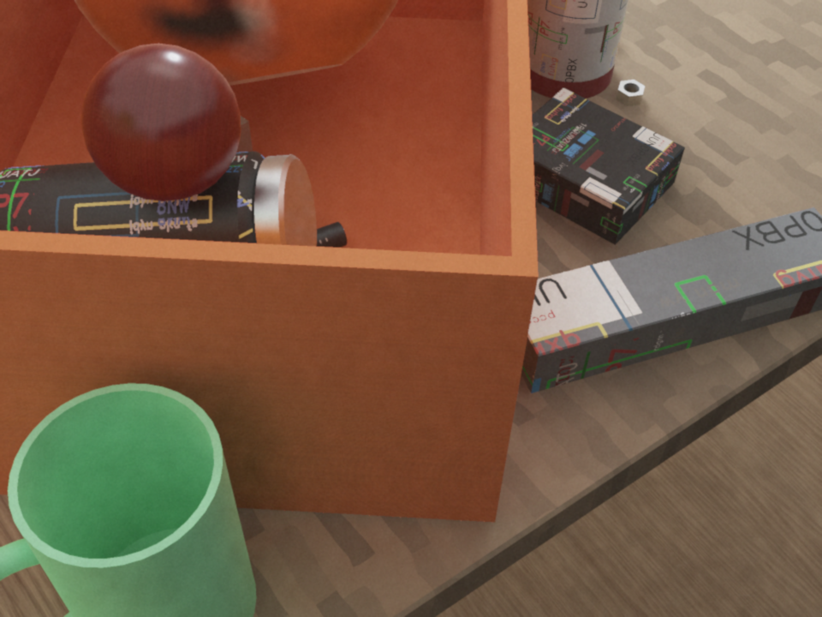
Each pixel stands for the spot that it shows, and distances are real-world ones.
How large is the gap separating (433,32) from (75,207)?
32.6 cm

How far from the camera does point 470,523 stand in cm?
45.3

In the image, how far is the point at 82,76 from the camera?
652 mm

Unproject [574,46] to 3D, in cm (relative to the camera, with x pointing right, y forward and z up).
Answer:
(10.3, 61.9, 16.5)

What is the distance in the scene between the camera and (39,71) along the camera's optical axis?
628 mm

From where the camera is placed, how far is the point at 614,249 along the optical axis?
0.56 m

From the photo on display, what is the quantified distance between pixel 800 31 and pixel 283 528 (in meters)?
0.52

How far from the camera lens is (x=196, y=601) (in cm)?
35.9

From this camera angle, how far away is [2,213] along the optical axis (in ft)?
1.51

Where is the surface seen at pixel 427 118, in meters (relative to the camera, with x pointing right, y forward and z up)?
(0.011, 0.631, 0.122)

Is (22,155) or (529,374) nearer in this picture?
(529,374)

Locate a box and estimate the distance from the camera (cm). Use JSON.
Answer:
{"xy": [673, 298], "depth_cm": 49.9}

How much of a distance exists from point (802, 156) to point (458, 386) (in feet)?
1.18

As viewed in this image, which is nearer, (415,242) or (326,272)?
(326,272)

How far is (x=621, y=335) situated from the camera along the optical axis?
1.597ft

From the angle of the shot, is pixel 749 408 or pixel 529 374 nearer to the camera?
pixel 529 374

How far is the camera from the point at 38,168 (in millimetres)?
477

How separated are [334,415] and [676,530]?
1089 millimetres
